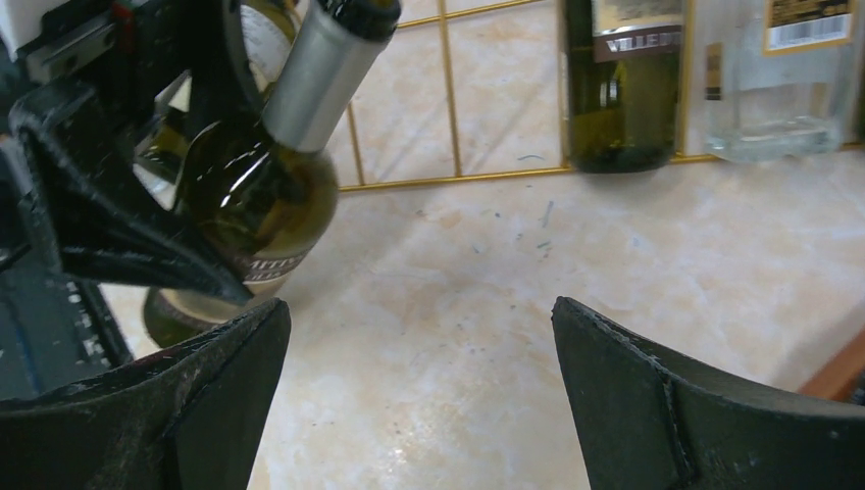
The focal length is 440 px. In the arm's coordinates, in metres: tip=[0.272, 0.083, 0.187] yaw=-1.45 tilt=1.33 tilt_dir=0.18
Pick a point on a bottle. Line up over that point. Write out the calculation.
Bottle: at (256, 186)
Where the gripper would land: (480, 388)
Gap right in the picture ~ -0.073 m
Gap up in the picture ~ 0.059 m
Picture right, in the arm's axes = (cos(yaw), sin(yaw)) = (cos(-1.45), sin(-1.45)) = (0.121, -0.993)
Picture up, in the arm's axes = (-sin(yaw), cos(yaw)) = (0.993, 0.121)
Move = gap right * picture right + gap up * picture up = -0.073 * (0.121, -0.993) + 0.059 * (0.993, 0.121) = (0.050, 0.080) m
Target = tip + move = (0.272, 0.083) + (0.050, 0.080) = (0.322, 0.163) m
Distance to move = sqrt(0.050**2 + 0.080**2) = 0.094 m
Lined up already (within 0.02 m)? 0.094 >= 0.02, so no
